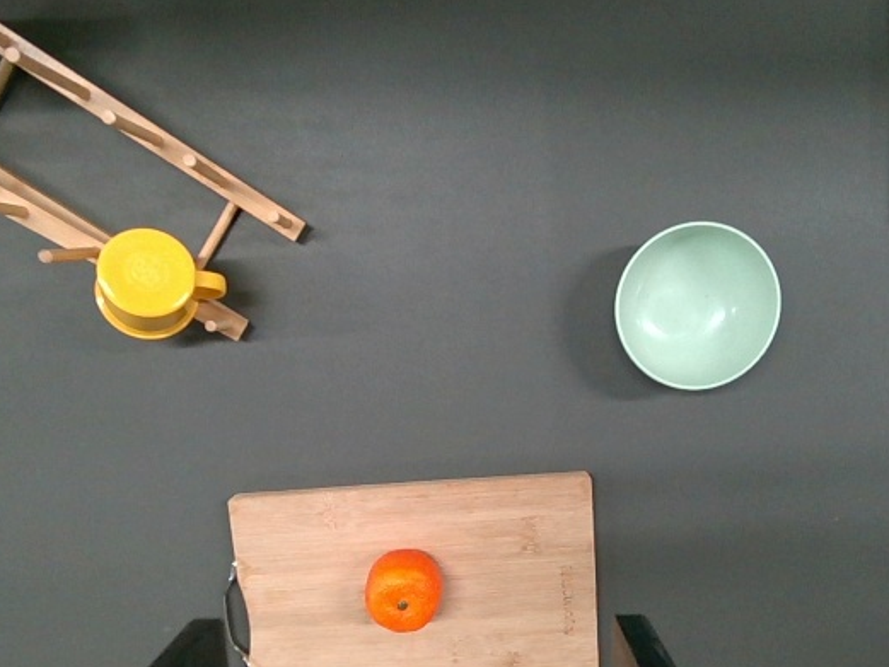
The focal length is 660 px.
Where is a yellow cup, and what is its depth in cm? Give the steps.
Position in the image: (149, 282)
Endpoints: (102, 248), (190, 319)
Span in the image = sqrt((190 - 102)**2 + (319 - 248)**2) = 113 px
Physical span ~ 8.5 cm
Depth = focal length * physical span / span in the image = 660 * 8.5 / 113 = 49.6 cm
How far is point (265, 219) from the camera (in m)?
0.550
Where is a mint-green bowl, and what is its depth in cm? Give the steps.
Position in the image: (700, 290)
Endpoints: (622, 343), (773, 268)
Span in the image = sqrt((773 - 622)**2 + (343 - 268)**2) = 169 px
Physical span ~ 13.4 cm
Depth = focal length * physical span / span in the image = 660 * 13.4 / 169 = 52.3 cm
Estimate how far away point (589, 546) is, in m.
0.607
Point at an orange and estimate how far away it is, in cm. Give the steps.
Position in the image: (403, 589)
Endpoints: (404, 550), (404, 630)
Span in the image = 630 - 550 = 80 px
Physical span ~ 6.7 cm
Depth = focal length * physical span / span in the image = 660 * 6.7 / 80 = 55.3 cm
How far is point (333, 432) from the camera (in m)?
0.606
